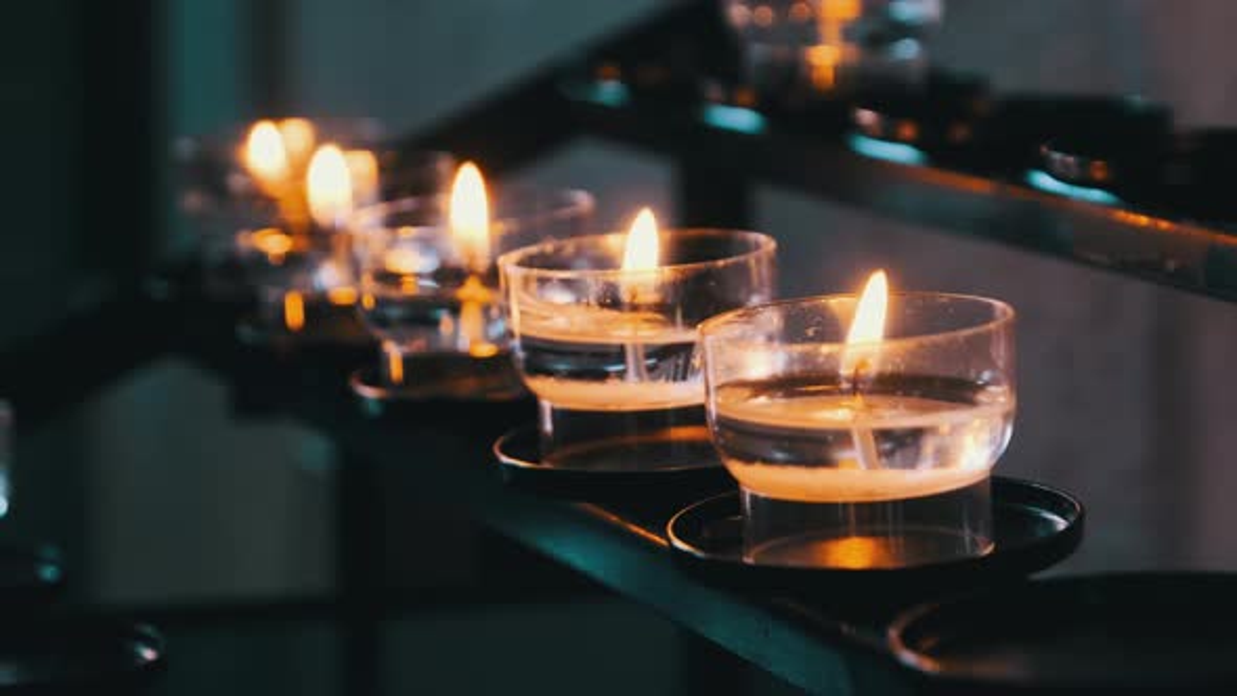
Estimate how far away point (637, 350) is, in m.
0.68
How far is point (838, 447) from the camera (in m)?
0.61
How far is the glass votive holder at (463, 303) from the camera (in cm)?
79.4
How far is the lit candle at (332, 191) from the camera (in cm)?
94.9
